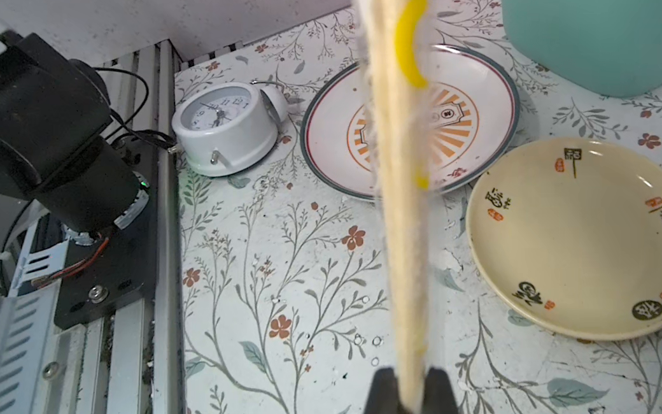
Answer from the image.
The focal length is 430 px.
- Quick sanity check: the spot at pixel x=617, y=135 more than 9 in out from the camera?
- Yes
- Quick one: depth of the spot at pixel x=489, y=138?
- 34.0 cm
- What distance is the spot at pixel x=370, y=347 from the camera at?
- 28.6 cm
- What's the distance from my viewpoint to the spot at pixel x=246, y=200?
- 40.4 cm
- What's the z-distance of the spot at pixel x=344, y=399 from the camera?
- 27.4 cm
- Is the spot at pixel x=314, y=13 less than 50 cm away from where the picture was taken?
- No
